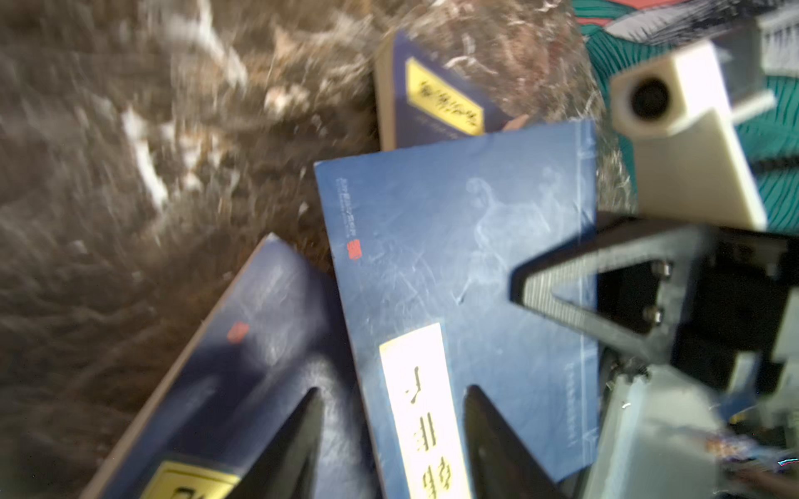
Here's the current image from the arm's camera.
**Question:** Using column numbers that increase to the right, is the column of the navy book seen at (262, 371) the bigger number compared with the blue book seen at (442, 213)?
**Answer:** no

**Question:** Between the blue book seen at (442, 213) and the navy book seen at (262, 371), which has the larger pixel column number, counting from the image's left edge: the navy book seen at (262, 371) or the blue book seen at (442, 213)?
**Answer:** the blue book

